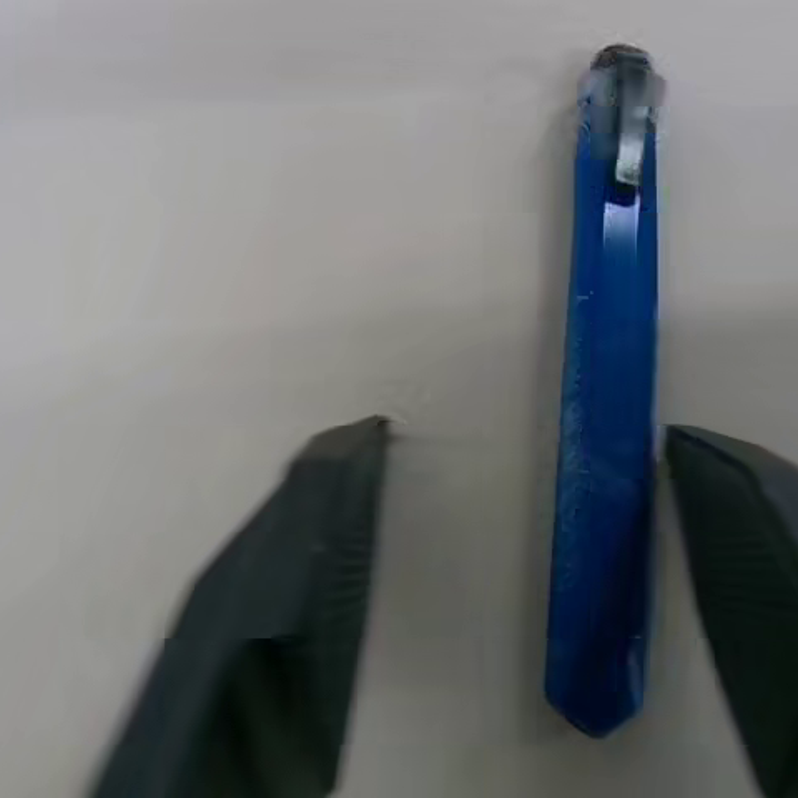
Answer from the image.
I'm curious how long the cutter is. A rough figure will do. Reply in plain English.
Roughly 0.11 metres.

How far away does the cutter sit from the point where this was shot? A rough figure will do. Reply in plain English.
I'd say 0.09 metres.

